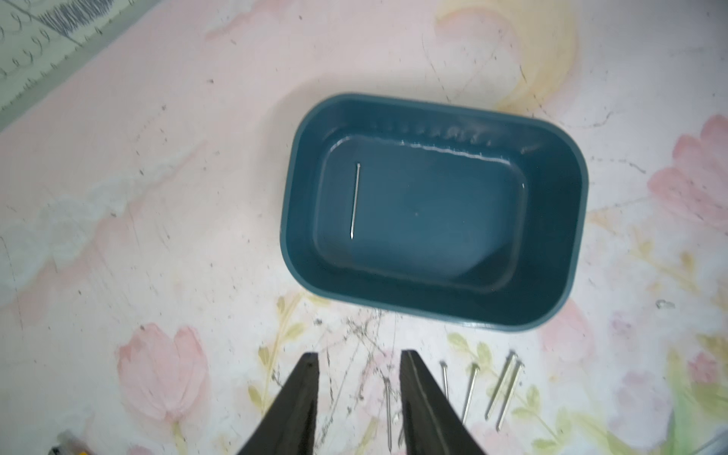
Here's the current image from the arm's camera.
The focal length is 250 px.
**For this image, determine the depth of the teal storage box seen at x=301, y=204.**
9.5 inches

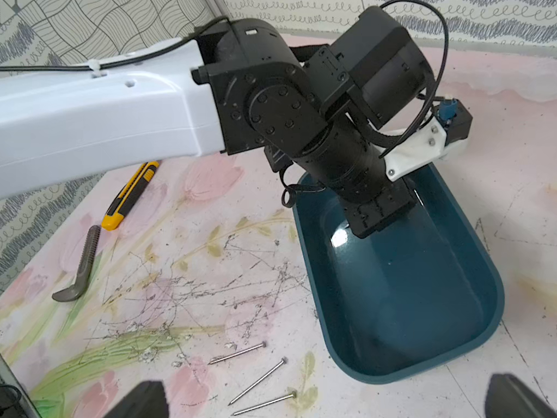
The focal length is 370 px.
**For this image, determine the depth of the point at x=481, y=299.**
13.6 inches

